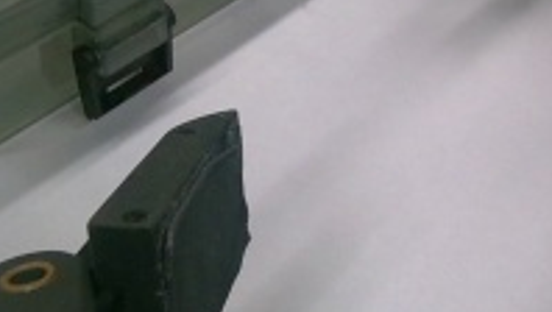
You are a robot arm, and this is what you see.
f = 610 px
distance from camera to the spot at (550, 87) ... 20.8 cm
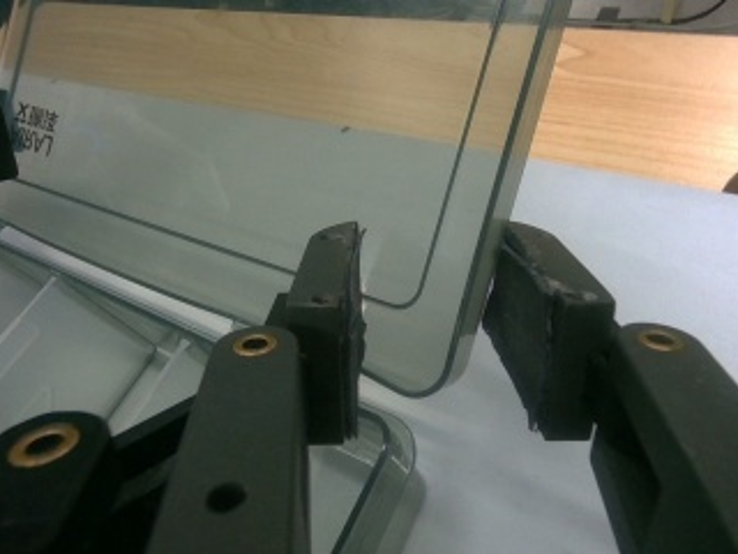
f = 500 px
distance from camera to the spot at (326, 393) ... 7.7 cm
